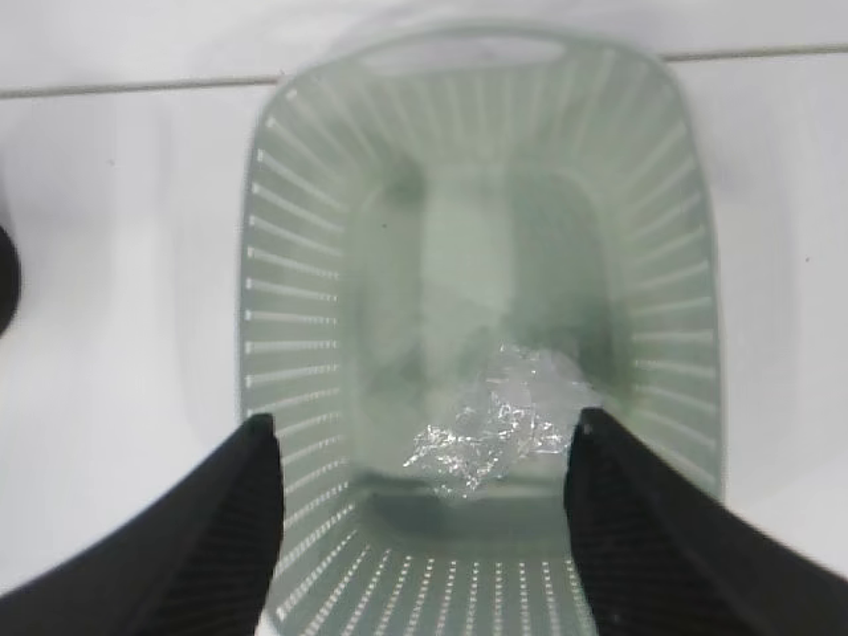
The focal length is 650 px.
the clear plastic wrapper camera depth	26.0 centimeters
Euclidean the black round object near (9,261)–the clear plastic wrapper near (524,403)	27.3 centimeters
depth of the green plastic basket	31.0 centimeters
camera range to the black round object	33.9 centimeters
